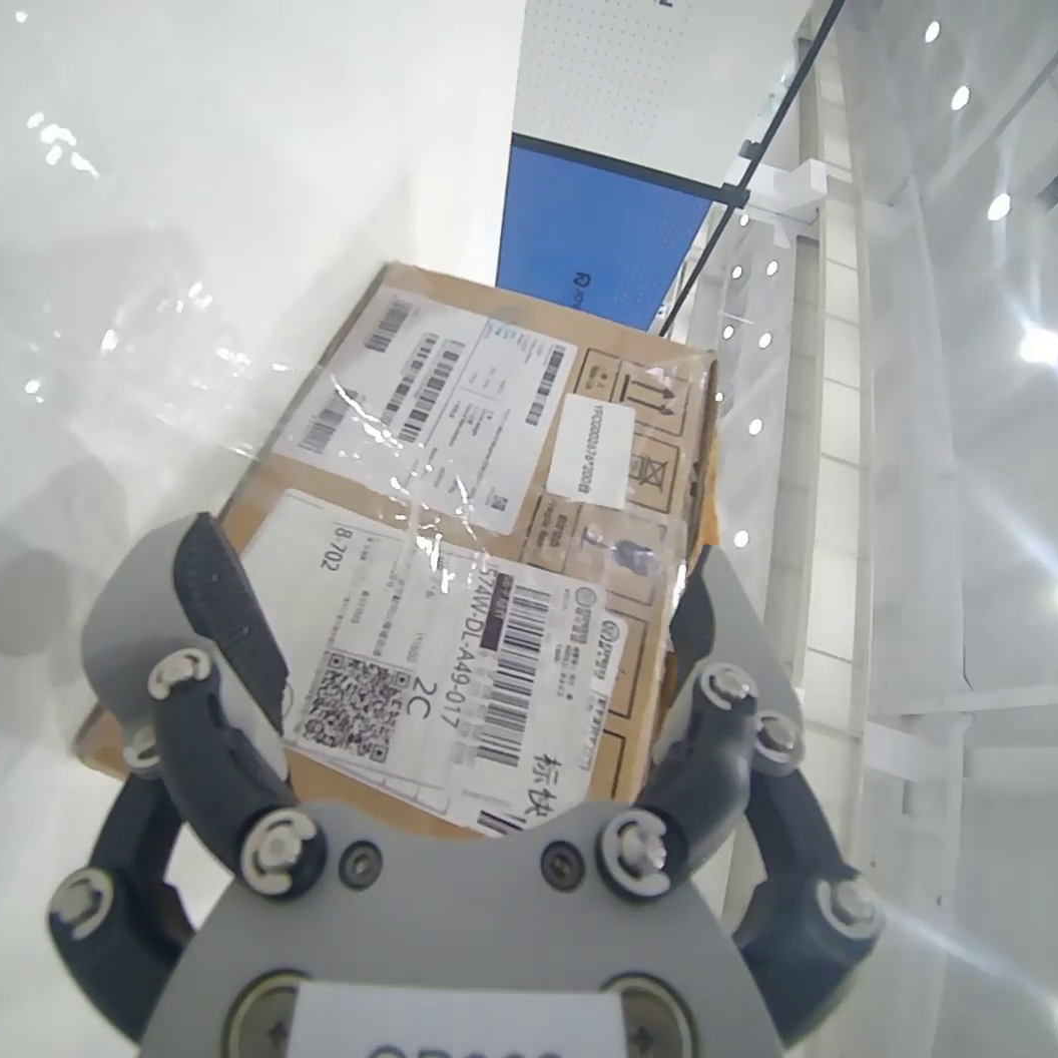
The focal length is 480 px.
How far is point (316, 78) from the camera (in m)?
0.137
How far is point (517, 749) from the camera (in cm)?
14.6
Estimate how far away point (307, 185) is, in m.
0.153
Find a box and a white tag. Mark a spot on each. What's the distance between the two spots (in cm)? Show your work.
Box: at (433, 560), depth ≈ 16.7 cm
White tag: at (593, 439), depth ≈ 19.3 cm
Offset across the image ≈ 7.8 cm
Depth offset = 19.3 - 16.7 = 2.6 cm
Distance = √(offset across the image² + depth offset²) = √(7.8² + 2.6²) = 8.2 cm
